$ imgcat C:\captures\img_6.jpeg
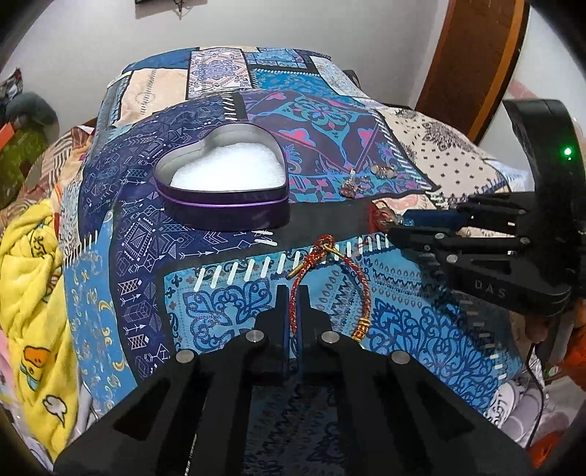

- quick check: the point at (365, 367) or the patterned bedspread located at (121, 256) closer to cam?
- It's the point at (365, 367).
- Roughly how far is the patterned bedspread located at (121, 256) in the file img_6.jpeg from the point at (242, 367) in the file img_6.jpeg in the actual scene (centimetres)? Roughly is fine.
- ~13 cm
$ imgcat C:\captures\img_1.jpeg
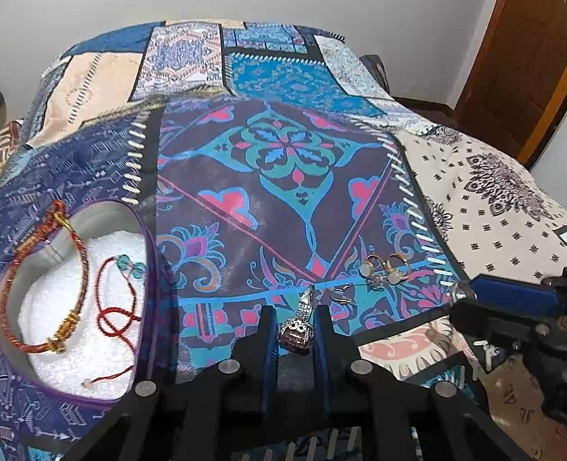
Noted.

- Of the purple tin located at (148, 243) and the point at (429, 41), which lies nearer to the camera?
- The purple tin located at (148, 243) is nearer the lens.
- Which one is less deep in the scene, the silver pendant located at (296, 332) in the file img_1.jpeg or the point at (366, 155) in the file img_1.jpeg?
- Going with the silver pendant located at (296, 332) in the file img_1.jpeg.
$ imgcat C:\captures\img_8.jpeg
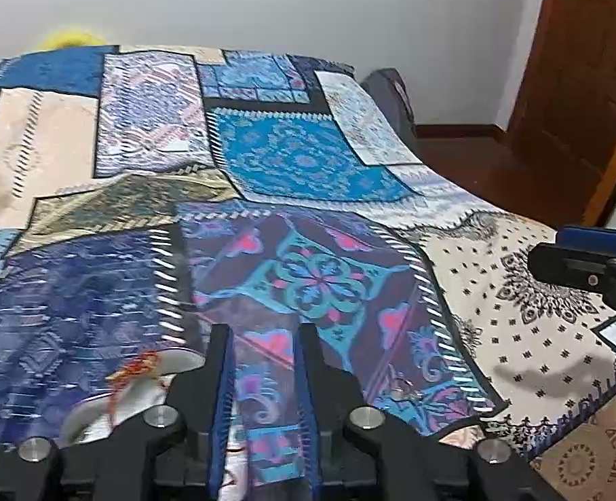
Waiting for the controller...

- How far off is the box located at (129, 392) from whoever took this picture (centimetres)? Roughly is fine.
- 20 cm, roughly.
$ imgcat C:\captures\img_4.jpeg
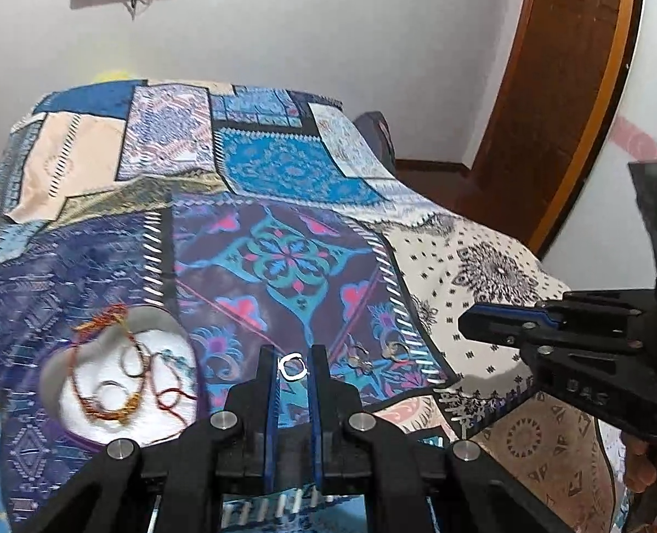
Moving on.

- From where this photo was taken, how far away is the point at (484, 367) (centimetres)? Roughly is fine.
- It's 24 cm away.
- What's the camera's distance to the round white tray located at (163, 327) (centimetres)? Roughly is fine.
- 18 cm, roughly.
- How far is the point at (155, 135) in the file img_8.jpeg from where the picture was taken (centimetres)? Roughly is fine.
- 56 cm from the camera.
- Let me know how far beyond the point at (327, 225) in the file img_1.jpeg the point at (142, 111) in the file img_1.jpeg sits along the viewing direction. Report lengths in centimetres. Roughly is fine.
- The point at (142, 111) in the file img_1.jpeg sits 4 cm further back.
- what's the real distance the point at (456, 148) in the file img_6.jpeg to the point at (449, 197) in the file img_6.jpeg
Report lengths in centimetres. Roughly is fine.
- That's roughly 10 cm.
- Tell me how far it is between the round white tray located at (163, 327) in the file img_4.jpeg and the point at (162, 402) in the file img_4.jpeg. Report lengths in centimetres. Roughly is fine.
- Around 5 cm.
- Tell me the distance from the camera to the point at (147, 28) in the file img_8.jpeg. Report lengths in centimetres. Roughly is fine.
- That's 117 cm.
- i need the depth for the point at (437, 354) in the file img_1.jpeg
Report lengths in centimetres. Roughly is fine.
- The point at (437, 354) in the file img_1.jpeg sits about 12 cm away.
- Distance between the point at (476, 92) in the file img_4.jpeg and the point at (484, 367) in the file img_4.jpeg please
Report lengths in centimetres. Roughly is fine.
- Roughly 210 cm in a straight line.
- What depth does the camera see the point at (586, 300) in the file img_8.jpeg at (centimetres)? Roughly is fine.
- It's 32 cm away.
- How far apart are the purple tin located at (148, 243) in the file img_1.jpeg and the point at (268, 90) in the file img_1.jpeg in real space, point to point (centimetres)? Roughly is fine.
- About 40 cm apart.
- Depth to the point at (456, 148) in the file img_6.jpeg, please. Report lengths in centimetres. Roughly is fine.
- Roughly 24 cm.
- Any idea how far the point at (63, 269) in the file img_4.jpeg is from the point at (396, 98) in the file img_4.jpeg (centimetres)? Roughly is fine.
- Just about 178 cm.
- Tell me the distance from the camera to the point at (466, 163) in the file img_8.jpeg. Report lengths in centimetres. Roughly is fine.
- 188 cm from the camera.
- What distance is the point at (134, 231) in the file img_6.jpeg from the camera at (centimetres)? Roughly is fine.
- It's 14 cm away.
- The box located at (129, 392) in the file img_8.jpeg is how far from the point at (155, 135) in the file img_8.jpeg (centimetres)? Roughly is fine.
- Around 45 cm.
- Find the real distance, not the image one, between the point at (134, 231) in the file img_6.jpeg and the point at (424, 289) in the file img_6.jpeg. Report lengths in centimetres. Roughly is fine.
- Best guess: 21 cm.
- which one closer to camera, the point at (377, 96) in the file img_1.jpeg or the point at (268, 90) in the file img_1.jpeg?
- The point at (268, 90) in the file img_1.jpeg is closest.
